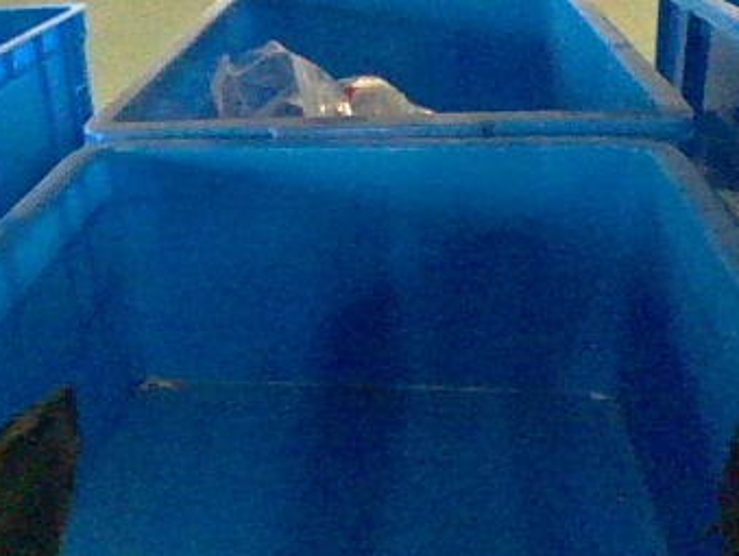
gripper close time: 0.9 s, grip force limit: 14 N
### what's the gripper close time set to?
The gripper close time is 0.9 s.

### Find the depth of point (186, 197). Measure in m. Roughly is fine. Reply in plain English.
In camera coordinates, point (186, 197) has a depth of 0.49 meters.

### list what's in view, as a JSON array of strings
["blue bin in front", "blue bin behind it with clear plastic inside", "part of a blue bin at left", "part of a blue bin at right", "pale yellowish background"]

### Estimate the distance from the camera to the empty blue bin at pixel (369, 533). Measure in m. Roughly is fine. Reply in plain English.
The depth at the empty blue bin at pixel (369, 533) is 0.44 meters.

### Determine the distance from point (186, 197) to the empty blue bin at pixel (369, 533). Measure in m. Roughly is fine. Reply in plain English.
The segment joining point (186, 197) and the empty blue bin at pixel (369, 533) has a length of 0.21 meters.

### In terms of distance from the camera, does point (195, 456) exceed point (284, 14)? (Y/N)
N

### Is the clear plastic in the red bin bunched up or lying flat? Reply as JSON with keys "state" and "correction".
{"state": "bunched up", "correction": "the bin it's in is blue, not red"}

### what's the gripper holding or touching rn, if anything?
Nothing that I can see

